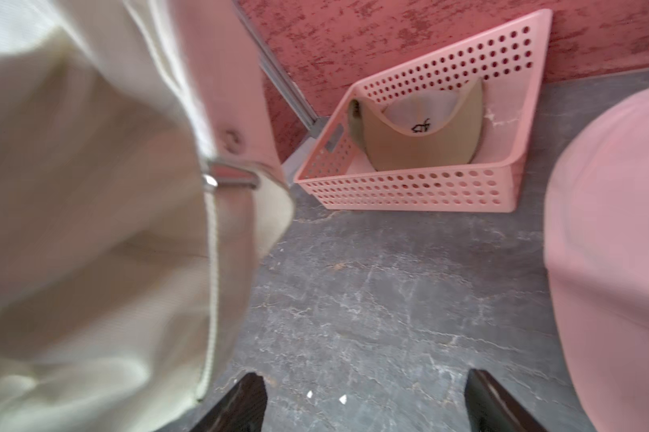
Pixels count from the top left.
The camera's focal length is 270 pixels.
[request] Give the lateral move that would center the gripper on the pink cap. Answer in a sentence.
[reply] The sideways correction needed to align the end effector with the pink cap is 175 mm to the right.
[request] Along the direction of approach, how far does the pink cap lie ahead of the tips? Answer in a sentence.
[reply] In the pointing direction, the distance still to close between the jaws and the pink cap is 95 mm.
[request] In the wrist camera, up or down from the end effector centerline, how far is the pink cap? Answer in a sentence.
[reply] According to the wrist camera, the pink cap sits relative to the claw's center line at 31 mm up.
